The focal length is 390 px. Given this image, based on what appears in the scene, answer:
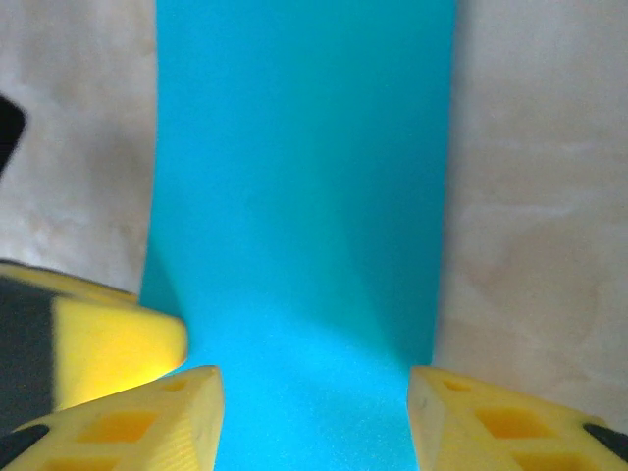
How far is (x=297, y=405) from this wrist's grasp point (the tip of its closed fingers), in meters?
0.034

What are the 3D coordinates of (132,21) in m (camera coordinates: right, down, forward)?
(-0.068, -0.082, 0.143)

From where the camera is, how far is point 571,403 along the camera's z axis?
0.082 m

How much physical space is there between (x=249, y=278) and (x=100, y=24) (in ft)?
0.406

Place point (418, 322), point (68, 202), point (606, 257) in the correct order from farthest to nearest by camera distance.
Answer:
point (68, 202) > point (418, 322) > point (606, 257)

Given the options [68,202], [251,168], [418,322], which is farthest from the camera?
[68,202]

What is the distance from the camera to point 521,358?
8.6 centimetres

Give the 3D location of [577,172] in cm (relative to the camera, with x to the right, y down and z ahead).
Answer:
(5.1, -1.3, 7.5)

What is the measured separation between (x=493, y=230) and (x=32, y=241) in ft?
0.826

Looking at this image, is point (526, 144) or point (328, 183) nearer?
point (526, 144)

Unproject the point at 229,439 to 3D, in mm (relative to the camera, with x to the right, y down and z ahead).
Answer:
(-31, 72, 138)

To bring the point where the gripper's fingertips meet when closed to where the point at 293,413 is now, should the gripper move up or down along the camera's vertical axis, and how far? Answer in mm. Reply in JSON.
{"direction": "down", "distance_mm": 20}

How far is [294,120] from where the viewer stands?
0.109 meters

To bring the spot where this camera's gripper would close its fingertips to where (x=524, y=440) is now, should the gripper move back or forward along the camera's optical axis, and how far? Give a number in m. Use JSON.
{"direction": "back", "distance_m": 0.033}

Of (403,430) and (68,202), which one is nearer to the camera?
(403,430)

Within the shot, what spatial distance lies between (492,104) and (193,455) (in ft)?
0.305

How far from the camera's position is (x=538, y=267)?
0.081 meters

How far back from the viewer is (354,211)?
0.338ft

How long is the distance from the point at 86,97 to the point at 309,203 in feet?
0.417

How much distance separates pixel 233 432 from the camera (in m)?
0.137

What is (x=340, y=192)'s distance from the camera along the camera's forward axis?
0.105 metres

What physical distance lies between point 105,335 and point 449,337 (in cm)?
9.5

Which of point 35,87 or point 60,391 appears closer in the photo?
point 60,391

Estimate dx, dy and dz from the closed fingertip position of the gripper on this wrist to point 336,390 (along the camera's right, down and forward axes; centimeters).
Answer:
(0.6, 0.9, 2.0)

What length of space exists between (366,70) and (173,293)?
0.326 ft

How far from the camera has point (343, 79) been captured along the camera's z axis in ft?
0.324

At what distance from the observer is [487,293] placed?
0.288ft
